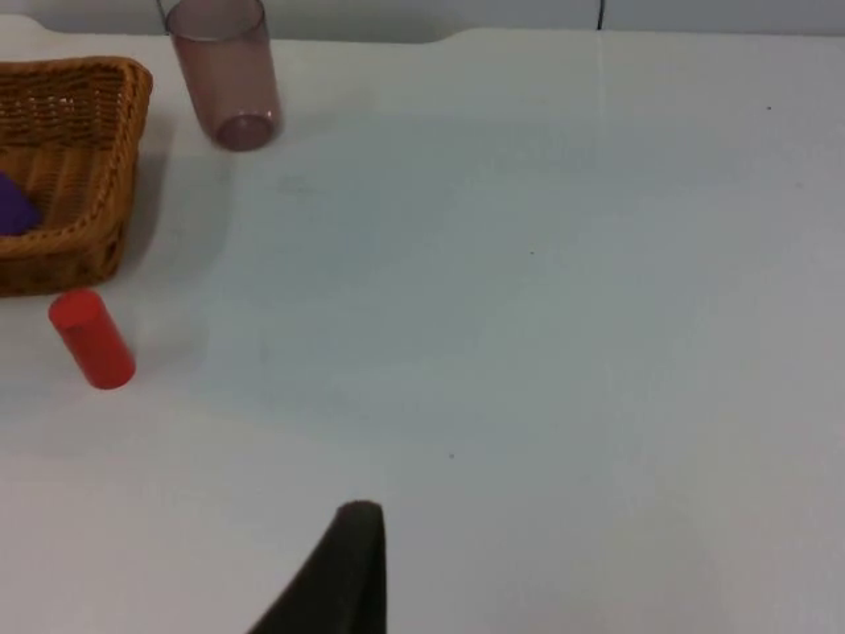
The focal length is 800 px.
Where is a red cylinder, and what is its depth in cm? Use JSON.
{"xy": [81, 317], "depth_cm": 42.4}
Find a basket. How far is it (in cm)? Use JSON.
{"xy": [71, 112], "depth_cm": 59.8}
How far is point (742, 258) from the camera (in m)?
0.532
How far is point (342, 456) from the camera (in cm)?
43.2
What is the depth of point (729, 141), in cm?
61.9
